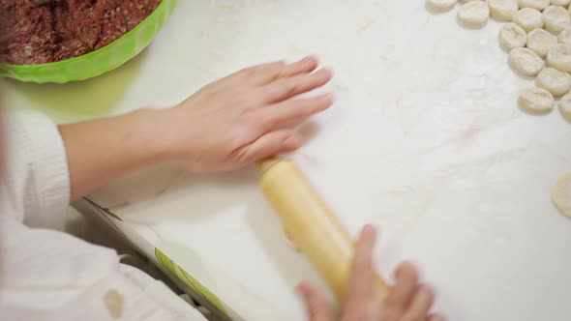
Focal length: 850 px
<question>Find out if the wooden rolling pin seen at (x=311, y=224) is farther than 100cm from the camera</question>
<answer>no</answer>
<question>What distance is the flat dough seen at (x=536, y=101) from the camera at?</question>
<answer>approx. 90.5cm</answer>
<question>Does the surface at (x=54, y=19) fall at a range of less than 200cm from the camera?</question>
<answer>yes</answer>
